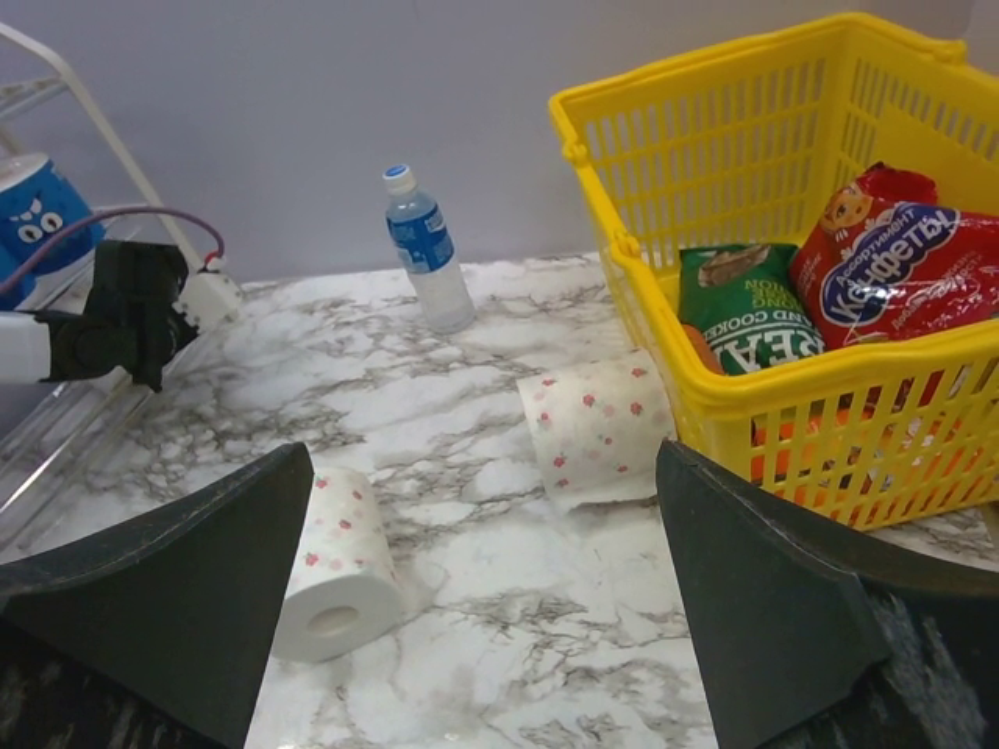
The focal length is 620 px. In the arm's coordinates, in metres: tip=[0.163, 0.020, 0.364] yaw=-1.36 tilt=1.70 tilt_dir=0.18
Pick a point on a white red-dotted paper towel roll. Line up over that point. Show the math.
White red-dotted paper towel roll: at (598, 417)
Spot straight below the gripper: below the picture
Gap right in the picture: about 0.028 m
Gap up in the picture: about 0.247 m
Picture right, in the arm's axes = (cos(yaw), sin(yaw)) = (cos(-1.36), sin(-1.36)) = (0.209, -0.978)
Picture up, in the arm's axes = (-sin(yaw), cos(yaw)) = (0.978, 0.209)
Move = gap right * picture right + gap up * picture up = 0.028 * (0.209, -0.978) + 0.247 * (0.978, 0.209) = (0.247, 0.024) m
Goal = tip + move = (0.163, 0.020) + (0.247, 0.024) = (0.410, 0.044) m
Distance to move = sqrt(0.247^2 + 0.024^2) = 0.248 m
Lined up before the move (within 0.02 m)? 0.248 >= 0.02, so no
